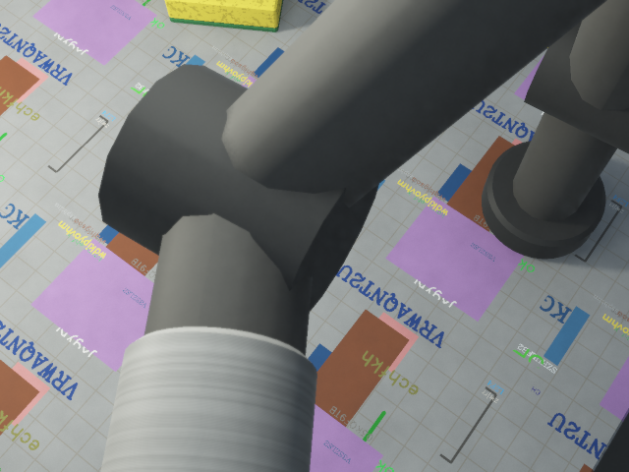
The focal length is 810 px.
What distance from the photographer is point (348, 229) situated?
333mm

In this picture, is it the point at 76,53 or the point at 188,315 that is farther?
the point at 76,53

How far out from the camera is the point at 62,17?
0.806 m

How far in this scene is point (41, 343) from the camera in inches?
26.48

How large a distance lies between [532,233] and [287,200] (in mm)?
425

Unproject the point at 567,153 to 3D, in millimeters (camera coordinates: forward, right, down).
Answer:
(576, 182, -59)

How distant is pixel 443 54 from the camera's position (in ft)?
0.817

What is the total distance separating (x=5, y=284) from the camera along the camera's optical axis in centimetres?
69.4

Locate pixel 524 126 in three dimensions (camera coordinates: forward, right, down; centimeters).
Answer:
(75.1, 19.6, -10.3)

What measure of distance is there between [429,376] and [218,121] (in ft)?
1.338

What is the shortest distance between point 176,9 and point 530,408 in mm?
488

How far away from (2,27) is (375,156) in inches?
25.13

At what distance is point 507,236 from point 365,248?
122mm

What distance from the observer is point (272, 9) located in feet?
2.511

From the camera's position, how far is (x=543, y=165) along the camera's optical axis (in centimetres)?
61.0

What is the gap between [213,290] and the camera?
11.07 inches

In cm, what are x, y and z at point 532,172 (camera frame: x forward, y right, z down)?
(63.2, 17.1, -5.0)

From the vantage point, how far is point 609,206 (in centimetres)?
71.6

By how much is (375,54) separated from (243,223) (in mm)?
79
